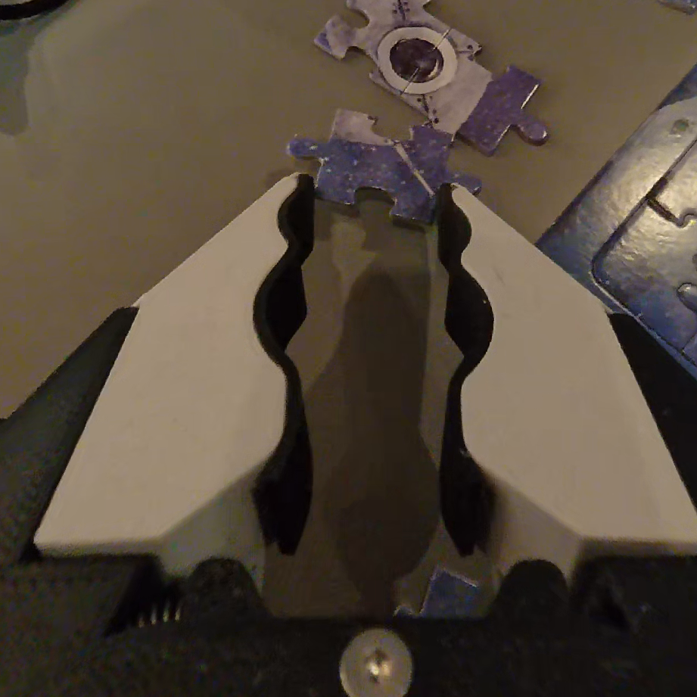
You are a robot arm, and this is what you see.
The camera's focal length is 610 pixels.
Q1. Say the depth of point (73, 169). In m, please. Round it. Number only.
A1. 0.17

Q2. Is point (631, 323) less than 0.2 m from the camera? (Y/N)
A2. Y

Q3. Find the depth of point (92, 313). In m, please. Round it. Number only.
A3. 0.16

